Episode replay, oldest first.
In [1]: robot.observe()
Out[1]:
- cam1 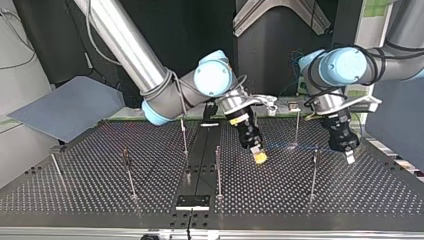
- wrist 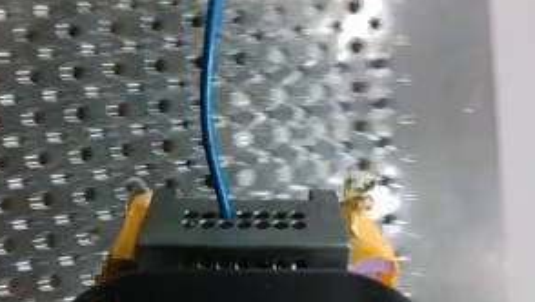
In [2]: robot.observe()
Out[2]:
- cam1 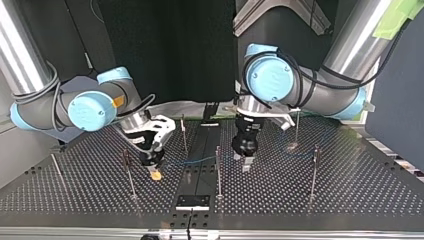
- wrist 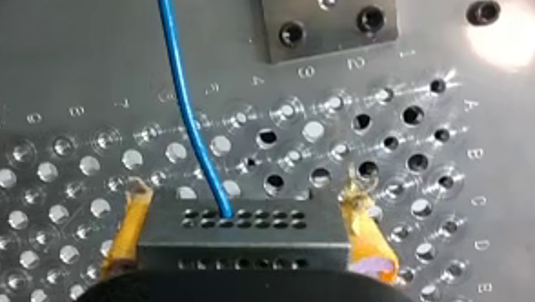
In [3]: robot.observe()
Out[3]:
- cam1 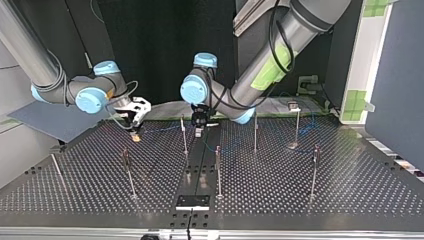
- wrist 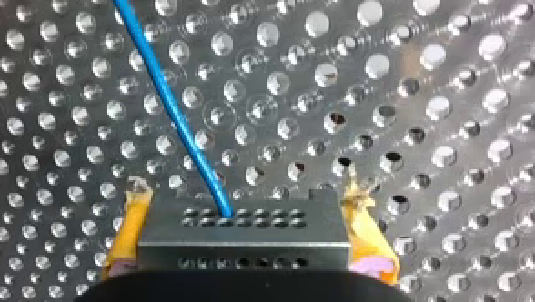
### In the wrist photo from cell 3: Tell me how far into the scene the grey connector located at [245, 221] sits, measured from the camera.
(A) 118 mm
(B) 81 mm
A

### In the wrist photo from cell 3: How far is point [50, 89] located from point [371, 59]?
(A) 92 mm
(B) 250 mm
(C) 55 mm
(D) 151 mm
D

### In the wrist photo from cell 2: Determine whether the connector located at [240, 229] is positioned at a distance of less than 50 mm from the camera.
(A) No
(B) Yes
A

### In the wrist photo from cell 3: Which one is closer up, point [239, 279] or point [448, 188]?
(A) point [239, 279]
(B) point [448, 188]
A

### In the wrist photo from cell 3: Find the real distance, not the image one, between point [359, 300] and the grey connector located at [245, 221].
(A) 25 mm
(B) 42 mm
B

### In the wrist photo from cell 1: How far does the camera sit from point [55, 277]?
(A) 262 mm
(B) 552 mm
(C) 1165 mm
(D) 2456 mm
A

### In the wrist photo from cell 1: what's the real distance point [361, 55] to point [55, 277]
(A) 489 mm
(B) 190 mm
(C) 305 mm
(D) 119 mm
B

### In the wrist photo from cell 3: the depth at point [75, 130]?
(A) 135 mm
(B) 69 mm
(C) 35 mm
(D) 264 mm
D

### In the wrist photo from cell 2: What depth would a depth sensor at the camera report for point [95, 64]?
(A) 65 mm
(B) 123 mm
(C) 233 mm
C

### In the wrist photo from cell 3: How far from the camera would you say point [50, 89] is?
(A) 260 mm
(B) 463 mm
A

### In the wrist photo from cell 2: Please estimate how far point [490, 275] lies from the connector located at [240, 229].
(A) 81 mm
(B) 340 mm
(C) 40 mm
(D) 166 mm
D

